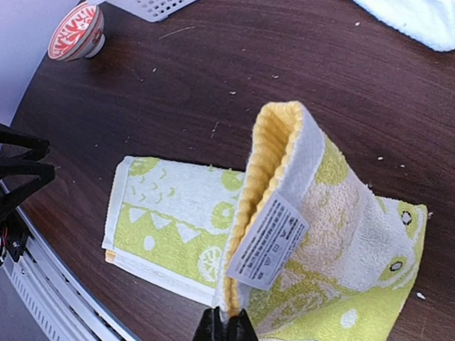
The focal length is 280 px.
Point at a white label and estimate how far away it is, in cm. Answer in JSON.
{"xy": [279, 228], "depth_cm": 9.5}
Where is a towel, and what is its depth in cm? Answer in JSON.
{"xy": [434, 10], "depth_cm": 18.3}
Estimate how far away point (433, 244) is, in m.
0.179
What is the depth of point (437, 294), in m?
0.167
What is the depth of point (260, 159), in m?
0.092
